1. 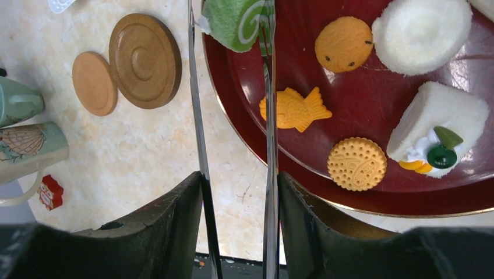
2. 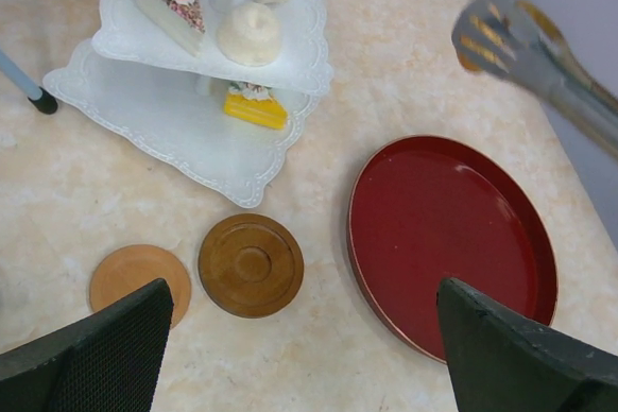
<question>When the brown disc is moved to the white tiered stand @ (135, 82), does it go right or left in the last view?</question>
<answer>left</answer>
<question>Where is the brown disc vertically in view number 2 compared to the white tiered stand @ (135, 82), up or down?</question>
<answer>down</answer>
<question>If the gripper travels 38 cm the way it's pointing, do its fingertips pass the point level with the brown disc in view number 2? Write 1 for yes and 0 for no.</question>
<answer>1</answer>
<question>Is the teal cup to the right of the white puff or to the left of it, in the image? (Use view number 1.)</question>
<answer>left</answer>
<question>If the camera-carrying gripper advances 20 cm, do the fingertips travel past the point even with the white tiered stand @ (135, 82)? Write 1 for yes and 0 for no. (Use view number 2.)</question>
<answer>0</answer>
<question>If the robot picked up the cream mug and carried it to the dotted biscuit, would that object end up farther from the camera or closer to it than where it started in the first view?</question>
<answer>closer</answer>
